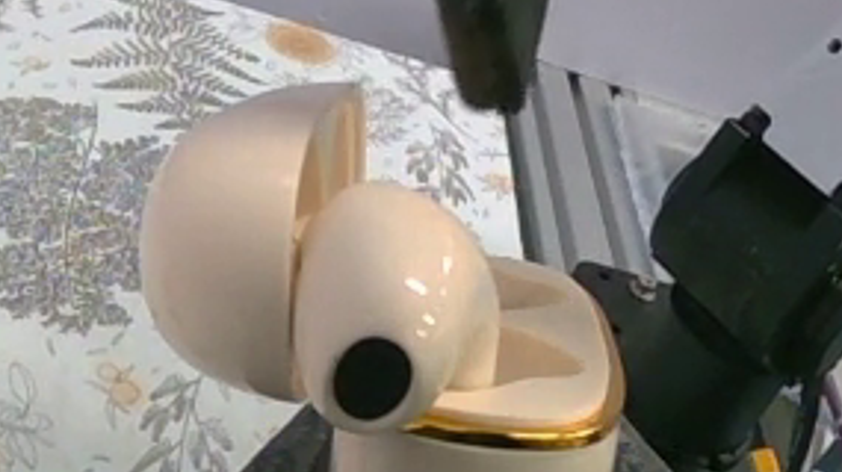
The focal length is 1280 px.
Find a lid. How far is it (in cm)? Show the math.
Location: (267, 154)
Endpoints: (202, 369), (281, 91)
Span in the image = √((281 − 202)² + (369 − 91)²) = 289 px
Real span ≈ 2.3 cm
Depth = focal length × real span / span in the image = 1280 × 2.3 / 289 = 10.2 cm
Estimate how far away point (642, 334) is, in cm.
55.3
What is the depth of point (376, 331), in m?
0.083
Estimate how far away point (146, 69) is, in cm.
63.9
